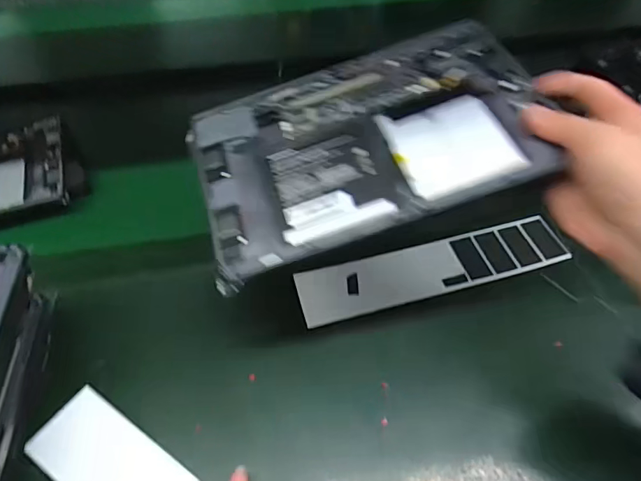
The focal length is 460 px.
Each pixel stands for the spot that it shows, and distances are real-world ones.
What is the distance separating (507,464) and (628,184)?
215 millimetres

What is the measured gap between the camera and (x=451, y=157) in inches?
12.57

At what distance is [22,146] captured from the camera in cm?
53.5

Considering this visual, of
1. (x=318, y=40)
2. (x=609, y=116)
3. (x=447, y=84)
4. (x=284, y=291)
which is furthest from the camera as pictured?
(x=318, y=40)

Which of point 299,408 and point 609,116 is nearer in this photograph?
point 609,116

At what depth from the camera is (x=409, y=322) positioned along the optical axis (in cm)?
41.7

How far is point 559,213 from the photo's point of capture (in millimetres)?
310

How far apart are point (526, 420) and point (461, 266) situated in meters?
0.147

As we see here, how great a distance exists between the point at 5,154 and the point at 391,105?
0.451 meters

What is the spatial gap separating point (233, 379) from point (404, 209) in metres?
0.201

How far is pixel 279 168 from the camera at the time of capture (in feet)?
1.128

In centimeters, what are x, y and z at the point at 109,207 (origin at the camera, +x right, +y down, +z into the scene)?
(-27.0, -4.2, 59.2)

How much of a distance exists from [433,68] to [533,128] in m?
0.099

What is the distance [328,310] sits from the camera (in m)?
0.420

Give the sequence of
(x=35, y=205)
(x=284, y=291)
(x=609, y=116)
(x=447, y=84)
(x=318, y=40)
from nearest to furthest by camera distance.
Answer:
(x=609, y=116), (x=447, y=84), (x=284, y=291), (x=35, y=205), (x=318, y=40)

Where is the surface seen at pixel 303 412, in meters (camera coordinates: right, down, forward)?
(-0.014, 0.138, 0.370)

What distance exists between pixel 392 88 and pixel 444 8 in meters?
0.840

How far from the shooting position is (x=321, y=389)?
0.380 meters

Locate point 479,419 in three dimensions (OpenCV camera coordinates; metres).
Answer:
(0.124, 0.140, 0.362)

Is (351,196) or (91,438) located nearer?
(351,196)

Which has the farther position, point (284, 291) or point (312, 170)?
point (284, 291)

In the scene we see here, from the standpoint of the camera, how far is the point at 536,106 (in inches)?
12.78

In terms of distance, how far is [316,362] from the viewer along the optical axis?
0.394m
